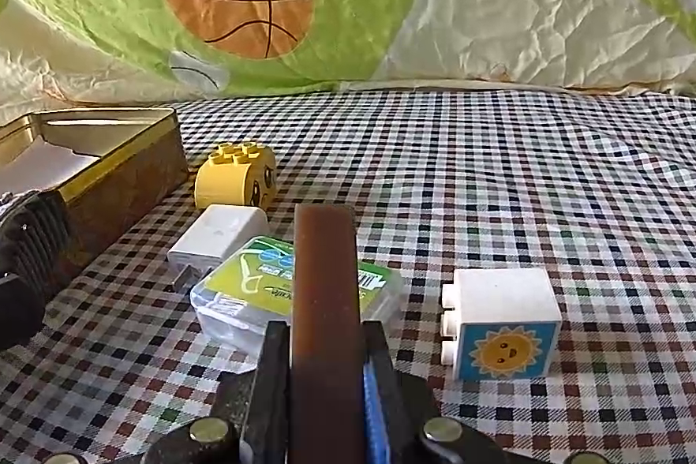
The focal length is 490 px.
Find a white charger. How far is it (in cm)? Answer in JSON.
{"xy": [219, 240], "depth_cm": 23.9}
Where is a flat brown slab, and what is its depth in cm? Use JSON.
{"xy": [326, 378], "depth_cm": 9.8}
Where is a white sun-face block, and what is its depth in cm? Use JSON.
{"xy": [503, 323], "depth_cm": 15.6}
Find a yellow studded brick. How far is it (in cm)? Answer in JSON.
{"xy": [235, 173], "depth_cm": 27.1}
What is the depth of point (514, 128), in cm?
38.3
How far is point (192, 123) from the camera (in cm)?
46.6
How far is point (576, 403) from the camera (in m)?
0.151
